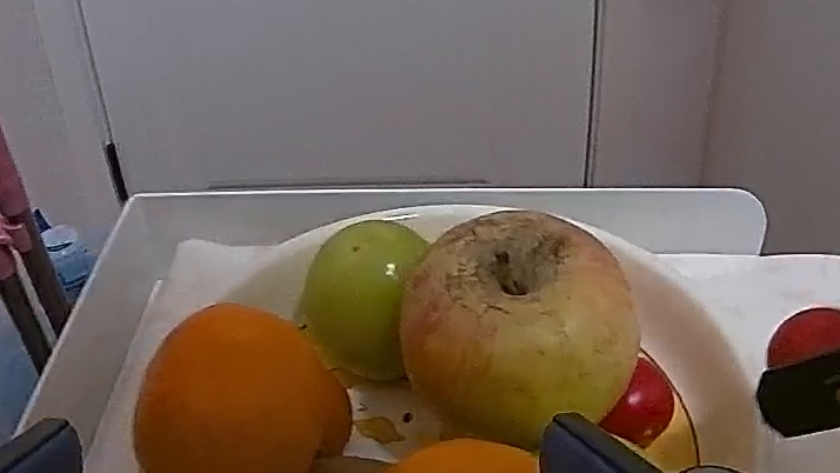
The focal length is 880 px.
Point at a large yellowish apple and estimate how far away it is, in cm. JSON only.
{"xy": [521, 327], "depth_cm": 23.1}
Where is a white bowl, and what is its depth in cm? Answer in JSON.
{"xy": [685, 338], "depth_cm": 29.4}
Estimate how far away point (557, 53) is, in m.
1.226
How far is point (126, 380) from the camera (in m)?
0.324
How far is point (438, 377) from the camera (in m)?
0.242
